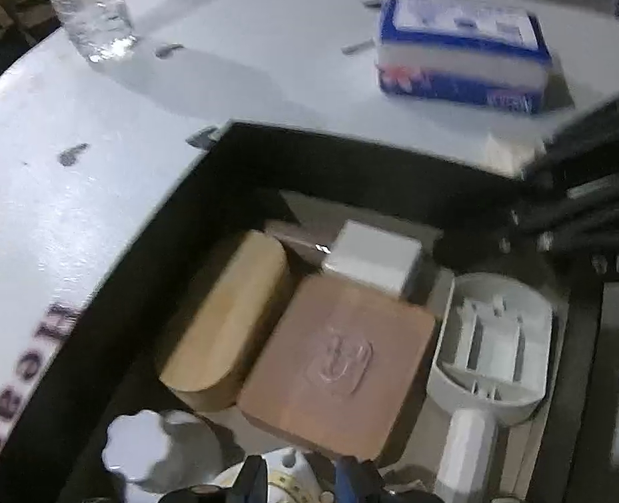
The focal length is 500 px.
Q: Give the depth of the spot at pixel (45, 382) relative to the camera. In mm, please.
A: Depth: 158 mm.
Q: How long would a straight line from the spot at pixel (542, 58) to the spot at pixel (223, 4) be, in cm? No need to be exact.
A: 37 cm
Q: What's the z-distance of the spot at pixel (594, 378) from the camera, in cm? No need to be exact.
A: About 20 cm from the camera.
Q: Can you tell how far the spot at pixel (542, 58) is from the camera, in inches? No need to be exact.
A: Looks like 11 in.
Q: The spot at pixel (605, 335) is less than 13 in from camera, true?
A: Yep.
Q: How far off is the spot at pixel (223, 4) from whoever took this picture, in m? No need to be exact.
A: 0.52 m or so.
